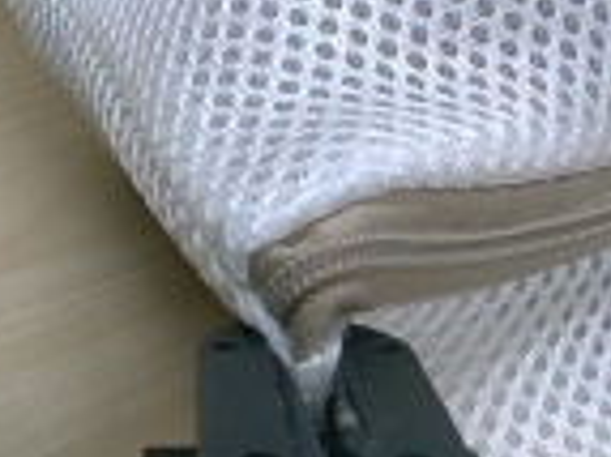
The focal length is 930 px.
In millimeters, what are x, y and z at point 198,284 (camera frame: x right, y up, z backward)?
(-24, -13, -205)

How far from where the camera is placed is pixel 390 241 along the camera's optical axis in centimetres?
13.6

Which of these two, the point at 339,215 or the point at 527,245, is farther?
the point at 527,245

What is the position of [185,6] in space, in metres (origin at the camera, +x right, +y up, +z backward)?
(-0.019, 0.035, -0.152)

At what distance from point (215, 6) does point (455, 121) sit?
4.2cm

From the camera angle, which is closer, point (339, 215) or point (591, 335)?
point (339, 215)

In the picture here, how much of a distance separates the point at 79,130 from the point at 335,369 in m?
0.152

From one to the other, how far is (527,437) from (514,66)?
63 millimetres

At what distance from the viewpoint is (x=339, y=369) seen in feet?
0.353

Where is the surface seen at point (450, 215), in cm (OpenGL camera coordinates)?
(2.2, 0.2, -14.4)

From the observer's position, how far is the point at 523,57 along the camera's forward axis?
16.5cm

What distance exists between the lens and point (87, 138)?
240 millimetres

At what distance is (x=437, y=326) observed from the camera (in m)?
0.151

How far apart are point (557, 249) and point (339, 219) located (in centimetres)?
5.6

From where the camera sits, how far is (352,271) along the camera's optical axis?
0.130 meters

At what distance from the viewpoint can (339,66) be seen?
148 mm

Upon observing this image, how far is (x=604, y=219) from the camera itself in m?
0.171

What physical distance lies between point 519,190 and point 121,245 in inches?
3.74

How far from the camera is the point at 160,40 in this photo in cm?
15.0

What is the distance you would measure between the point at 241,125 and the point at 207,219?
0.056 ft
